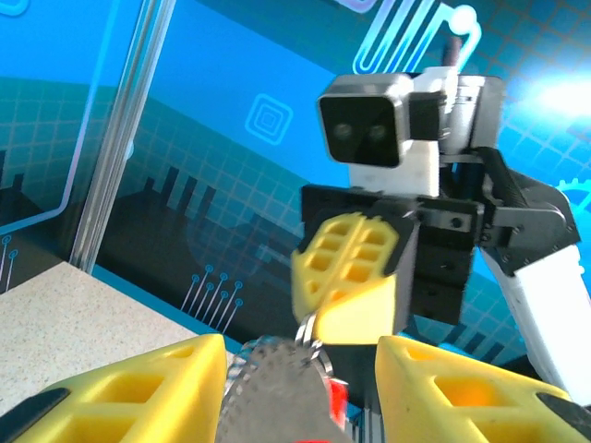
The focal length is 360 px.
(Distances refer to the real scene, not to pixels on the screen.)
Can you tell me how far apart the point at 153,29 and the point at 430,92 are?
0.618m

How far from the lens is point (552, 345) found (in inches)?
12.16

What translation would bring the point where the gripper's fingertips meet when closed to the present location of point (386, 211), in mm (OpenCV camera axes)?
(45, -39, 92)

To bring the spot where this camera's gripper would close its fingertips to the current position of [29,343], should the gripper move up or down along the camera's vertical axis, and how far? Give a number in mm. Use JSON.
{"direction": "down", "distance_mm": 171}

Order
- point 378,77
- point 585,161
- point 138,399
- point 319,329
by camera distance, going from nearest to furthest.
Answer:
point 138,399 < point 319,329 < point 378,77 < point 585,161

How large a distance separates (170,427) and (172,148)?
717mm

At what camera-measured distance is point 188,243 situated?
0.777 metres

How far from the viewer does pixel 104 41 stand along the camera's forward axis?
22.74 inches

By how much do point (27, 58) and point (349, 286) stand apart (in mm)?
551

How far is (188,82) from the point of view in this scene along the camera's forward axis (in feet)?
2.184

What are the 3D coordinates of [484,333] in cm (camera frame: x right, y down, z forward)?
(38.2, 22.8, 72.1)

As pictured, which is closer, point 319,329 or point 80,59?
point 319,329

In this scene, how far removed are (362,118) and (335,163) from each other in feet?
1.623

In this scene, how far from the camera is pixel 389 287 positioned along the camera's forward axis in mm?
151

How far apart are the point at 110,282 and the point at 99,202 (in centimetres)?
18.5

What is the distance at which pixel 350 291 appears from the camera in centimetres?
15.1

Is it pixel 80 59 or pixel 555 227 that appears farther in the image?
pixel 80 59

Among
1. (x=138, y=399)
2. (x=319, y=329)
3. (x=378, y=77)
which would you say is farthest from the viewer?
(x=378, y=77)

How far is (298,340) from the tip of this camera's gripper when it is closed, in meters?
0.055

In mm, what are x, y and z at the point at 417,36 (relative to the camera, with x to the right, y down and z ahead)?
(197, -297, 573)

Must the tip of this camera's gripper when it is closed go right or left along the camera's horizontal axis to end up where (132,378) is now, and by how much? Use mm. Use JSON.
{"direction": "left", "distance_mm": 34}

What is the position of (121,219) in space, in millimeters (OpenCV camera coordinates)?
(-383, -4, 788)

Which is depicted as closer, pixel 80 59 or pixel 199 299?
pixel 80 59

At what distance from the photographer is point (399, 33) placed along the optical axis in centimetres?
57.7

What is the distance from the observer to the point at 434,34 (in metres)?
0.568

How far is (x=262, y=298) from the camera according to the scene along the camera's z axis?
2.581 feet

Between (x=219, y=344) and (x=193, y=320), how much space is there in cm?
79.3
